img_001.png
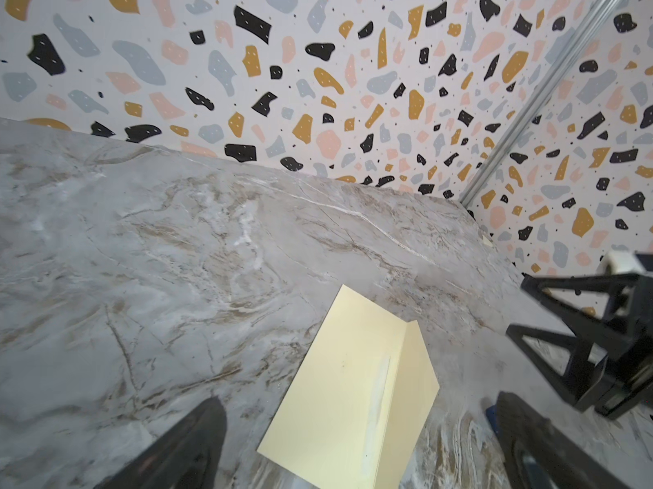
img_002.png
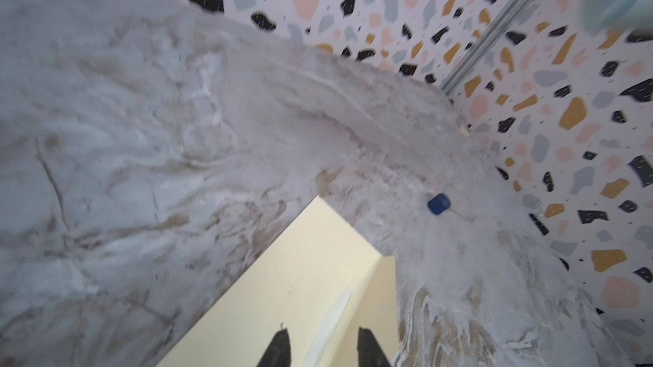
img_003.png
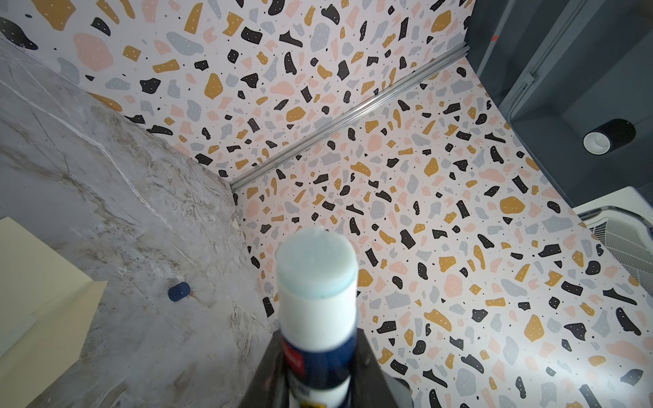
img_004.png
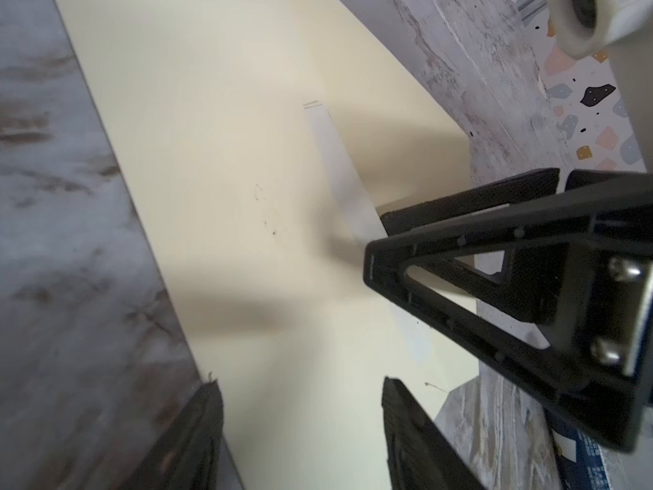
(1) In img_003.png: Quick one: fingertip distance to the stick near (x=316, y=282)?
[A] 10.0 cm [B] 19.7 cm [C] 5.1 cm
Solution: C
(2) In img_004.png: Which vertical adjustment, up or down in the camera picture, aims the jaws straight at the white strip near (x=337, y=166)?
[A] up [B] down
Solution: A
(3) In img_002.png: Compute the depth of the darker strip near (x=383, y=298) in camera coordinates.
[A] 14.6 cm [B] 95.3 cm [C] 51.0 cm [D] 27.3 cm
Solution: D
